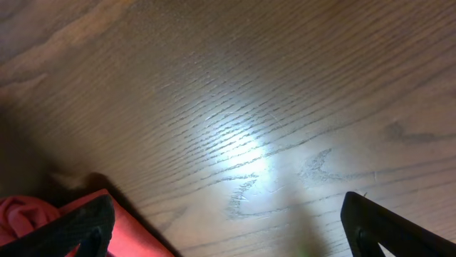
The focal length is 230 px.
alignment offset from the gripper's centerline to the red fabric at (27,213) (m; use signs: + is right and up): -0.20, -0.10
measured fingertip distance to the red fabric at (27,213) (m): 0.24
